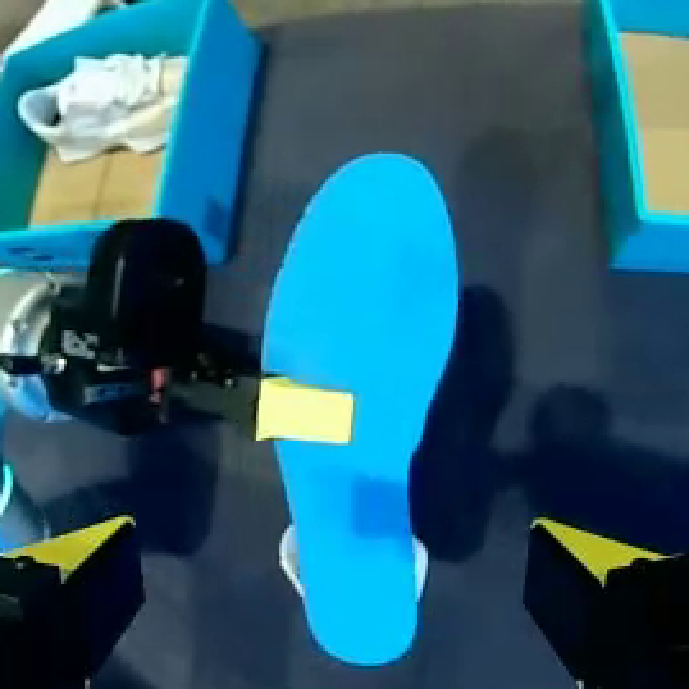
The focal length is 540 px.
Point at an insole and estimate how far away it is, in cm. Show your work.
Position in the image: (367, 367)
Opposite edges: (262, 394), (425, 415)
Size in the image = √((425 − 262)² + (415 − 394)²) = 164 px
Real size ≈ 6.9 cm
Distance from the camera = focal length × real size / size in the image = 540 × 6.9 / 164 = 22.7 cm
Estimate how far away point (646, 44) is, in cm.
48.1
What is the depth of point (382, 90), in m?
0.575
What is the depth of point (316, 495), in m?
0.243
